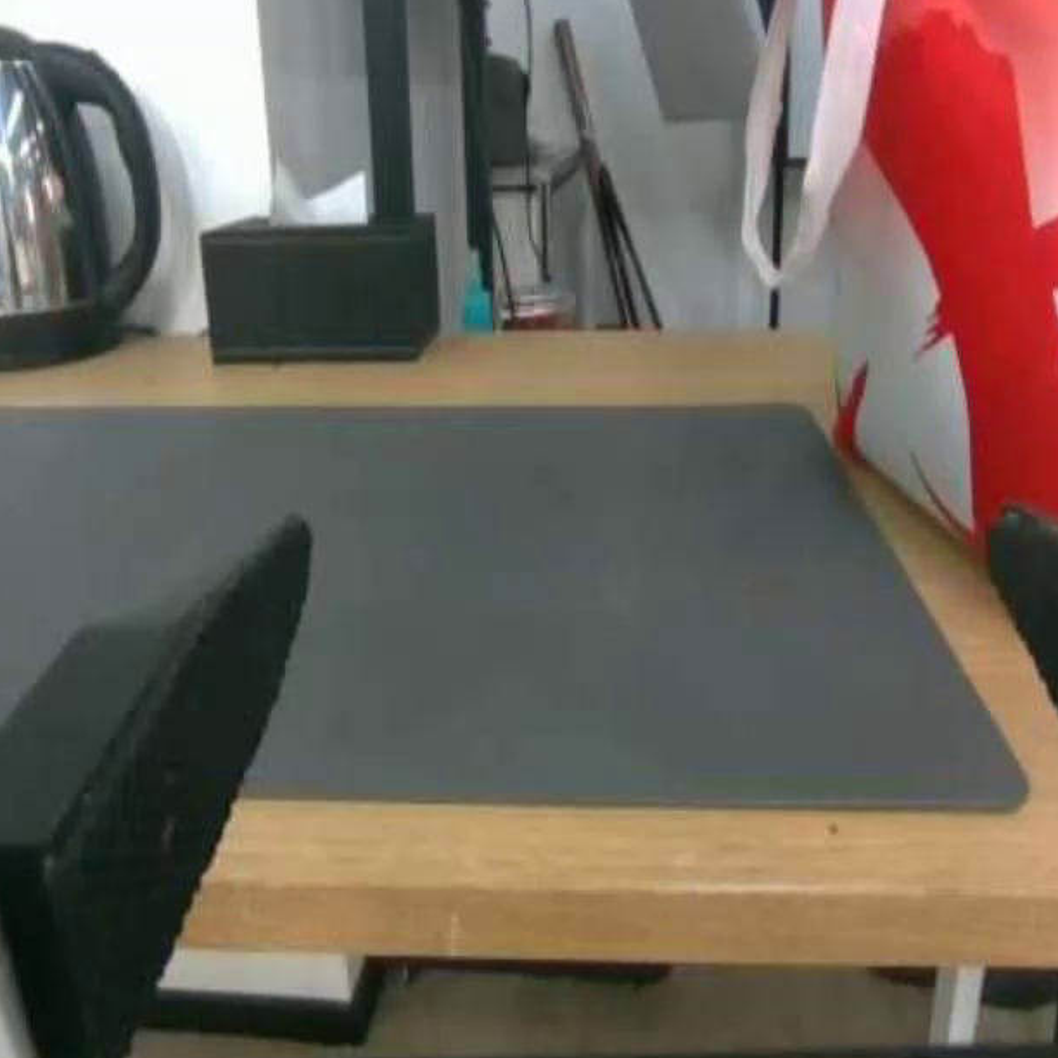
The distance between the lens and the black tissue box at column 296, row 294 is 0.793 m.
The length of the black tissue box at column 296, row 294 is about 0.217 m.
